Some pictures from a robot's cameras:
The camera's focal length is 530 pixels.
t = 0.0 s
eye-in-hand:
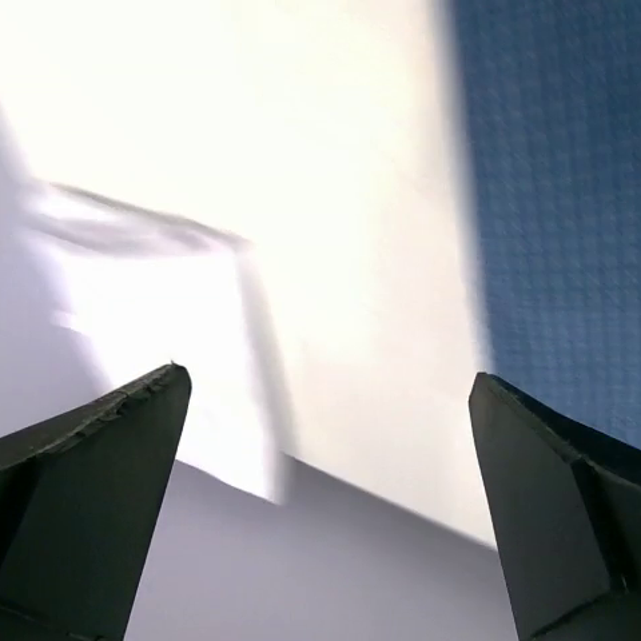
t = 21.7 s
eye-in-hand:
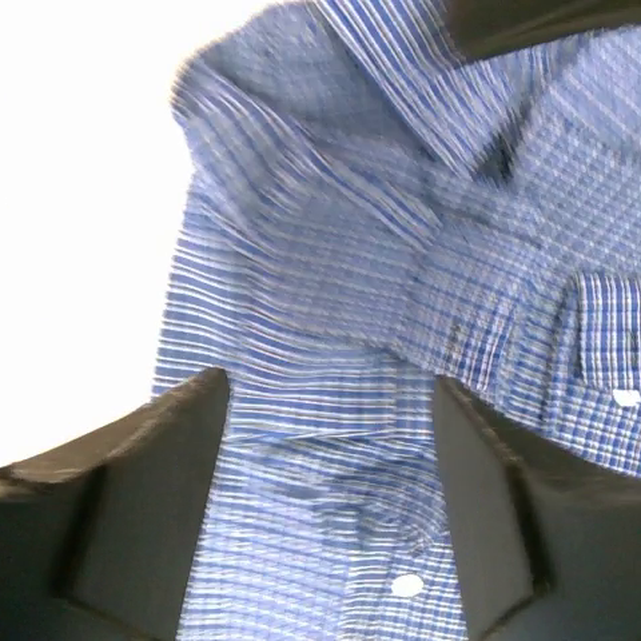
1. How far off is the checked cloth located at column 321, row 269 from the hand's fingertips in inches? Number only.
3.6
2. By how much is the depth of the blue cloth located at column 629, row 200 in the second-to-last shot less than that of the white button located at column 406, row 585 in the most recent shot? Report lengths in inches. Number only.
3.3
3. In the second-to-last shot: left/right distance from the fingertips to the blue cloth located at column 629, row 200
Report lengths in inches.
4.4 to the right
